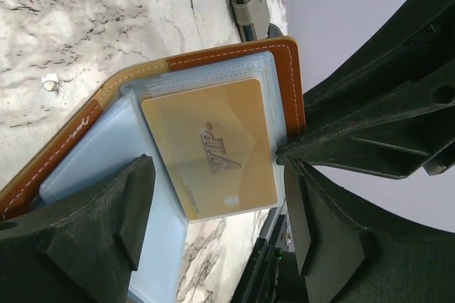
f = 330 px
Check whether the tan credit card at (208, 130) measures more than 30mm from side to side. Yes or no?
Yes

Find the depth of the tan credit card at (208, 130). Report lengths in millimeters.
155

